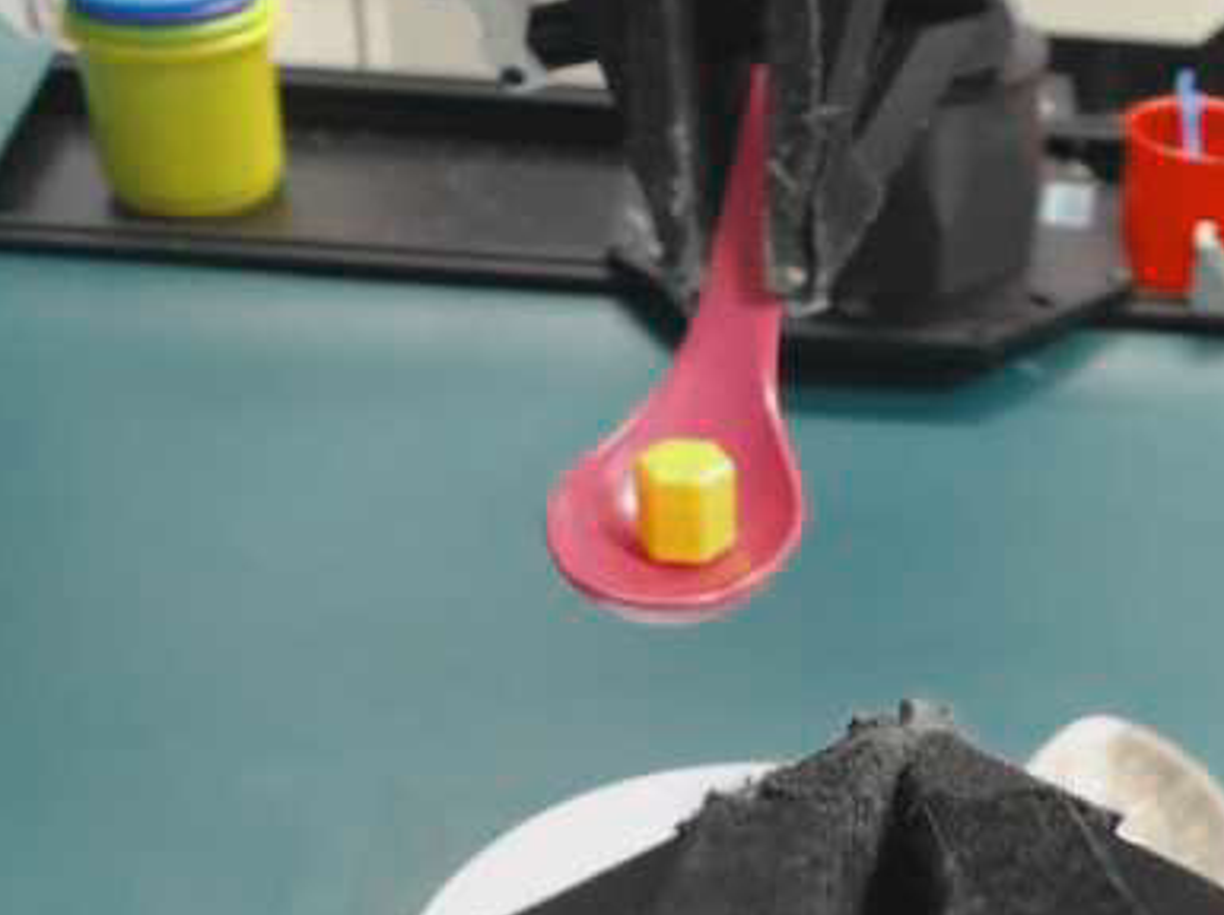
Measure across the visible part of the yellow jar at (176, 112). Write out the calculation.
Physical span ≈ 6.8 cm
Edge pixels: (169, 28), (185, 215)
Span in the image = √((185 − 169)² + (215 − 28)²) = 188 px
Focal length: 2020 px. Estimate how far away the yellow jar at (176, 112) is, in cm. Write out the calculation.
Distance from the camera = focal length × physical span ÷ span in the image = 2020 × 6.8 ÷ 188 = 73.1 cm
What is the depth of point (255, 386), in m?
0.675
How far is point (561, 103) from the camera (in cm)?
87.3
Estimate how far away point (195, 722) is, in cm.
53.7
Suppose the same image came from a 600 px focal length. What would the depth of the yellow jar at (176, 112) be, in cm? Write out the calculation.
Distance from the camera = focal length × physical span ÷ span in the image = 600 × 6.8 ÷ 188 = 21.7 cm
